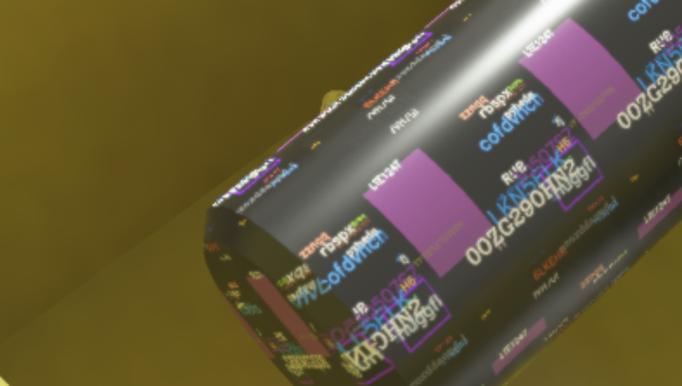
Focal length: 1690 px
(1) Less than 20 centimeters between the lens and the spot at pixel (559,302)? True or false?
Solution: False
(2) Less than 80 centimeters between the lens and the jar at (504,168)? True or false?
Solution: True
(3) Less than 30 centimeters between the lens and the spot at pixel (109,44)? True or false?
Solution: False
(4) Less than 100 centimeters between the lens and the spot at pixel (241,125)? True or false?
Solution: True
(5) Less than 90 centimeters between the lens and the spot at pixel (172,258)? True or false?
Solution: True
